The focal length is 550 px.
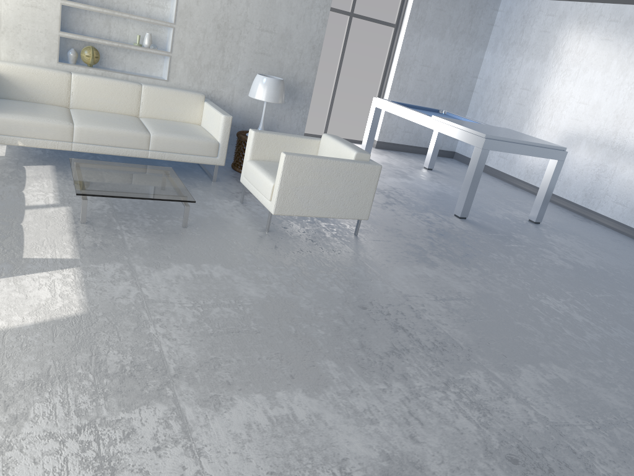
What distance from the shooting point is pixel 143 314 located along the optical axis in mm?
2566

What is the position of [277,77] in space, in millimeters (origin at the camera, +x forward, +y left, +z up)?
(5264, 377, 1534)

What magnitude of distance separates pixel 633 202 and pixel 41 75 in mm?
6277

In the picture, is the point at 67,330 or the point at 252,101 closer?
the point at 67,330

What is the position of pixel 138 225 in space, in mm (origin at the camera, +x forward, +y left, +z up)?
(3551, 1151, 82)

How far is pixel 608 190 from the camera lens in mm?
6644

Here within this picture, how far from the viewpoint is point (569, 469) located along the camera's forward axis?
7.16 ft

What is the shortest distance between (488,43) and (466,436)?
24.8 ft

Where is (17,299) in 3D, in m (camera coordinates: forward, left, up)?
(2.45, 1.34, -0.28)

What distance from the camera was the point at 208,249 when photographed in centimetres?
343

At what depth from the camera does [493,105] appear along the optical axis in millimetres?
8336

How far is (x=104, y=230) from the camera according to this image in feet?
11.0

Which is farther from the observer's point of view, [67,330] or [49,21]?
[49,21]

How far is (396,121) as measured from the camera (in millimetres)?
8315

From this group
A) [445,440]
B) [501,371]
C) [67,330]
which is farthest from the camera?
[501,371]

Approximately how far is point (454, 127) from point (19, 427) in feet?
15.8

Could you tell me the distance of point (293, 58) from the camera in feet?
18.2

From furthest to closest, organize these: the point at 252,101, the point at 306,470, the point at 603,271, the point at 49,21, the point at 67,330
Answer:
the point at 252,101 → the point at 603,271 → the point at 49,21 → the point at 67,330 → the point at 306,470

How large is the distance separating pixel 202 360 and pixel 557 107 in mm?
6613

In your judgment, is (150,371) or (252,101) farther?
(252,101)

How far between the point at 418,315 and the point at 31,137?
3.08m

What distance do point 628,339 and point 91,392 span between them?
322 cm

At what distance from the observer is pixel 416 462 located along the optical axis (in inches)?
79.8
